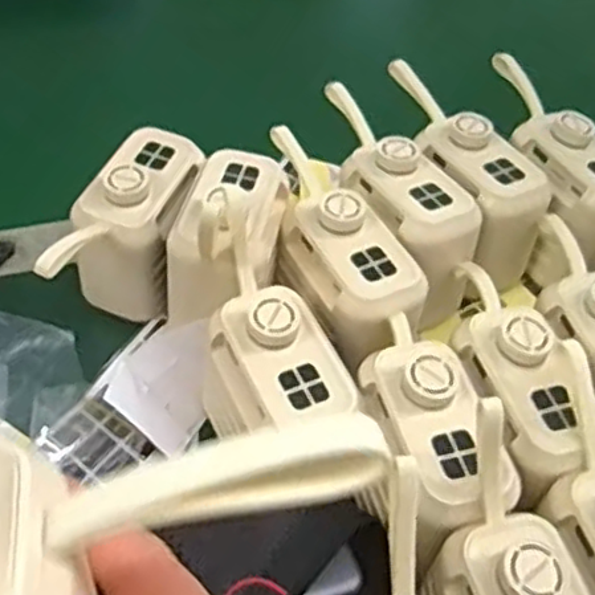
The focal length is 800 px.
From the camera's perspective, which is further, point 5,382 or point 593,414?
point 5,382

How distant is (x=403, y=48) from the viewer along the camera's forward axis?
1.195 metres

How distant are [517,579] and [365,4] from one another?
0.991 metres

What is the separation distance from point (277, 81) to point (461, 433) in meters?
0.896

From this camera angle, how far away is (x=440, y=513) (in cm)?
36.4

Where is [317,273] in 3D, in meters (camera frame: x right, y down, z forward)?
(0.011, -0.014, 0.444)

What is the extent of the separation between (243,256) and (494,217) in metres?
0.160

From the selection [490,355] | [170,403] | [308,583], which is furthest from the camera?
[170,403]

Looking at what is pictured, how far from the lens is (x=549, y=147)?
519 mm

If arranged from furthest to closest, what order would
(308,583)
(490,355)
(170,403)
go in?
(170,403) → (490,355) → (308,583)

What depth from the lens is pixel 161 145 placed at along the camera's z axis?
1.569 ft

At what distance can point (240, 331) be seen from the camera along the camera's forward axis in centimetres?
40.0

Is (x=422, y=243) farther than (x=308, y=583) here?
Yes

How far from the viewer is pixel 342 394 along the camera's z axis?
38.6cm

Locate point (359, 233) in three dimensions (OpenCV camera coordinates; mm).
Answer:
(34, -35, 440)

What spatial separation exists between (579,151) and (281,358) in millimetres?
255

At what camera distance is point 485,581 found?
13.39 inches

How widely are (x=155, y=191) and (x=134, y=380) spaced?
0.348 ft

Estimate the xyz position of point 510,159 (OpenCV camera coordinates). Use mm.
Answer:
(132, -86, 497)

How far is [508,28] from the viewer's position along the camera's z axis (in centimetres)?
118.8

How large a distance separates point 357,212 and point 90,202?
0.494ft

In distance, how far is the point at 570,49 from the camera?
1.186m

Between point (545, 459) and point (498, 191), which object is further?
point (498, 191)
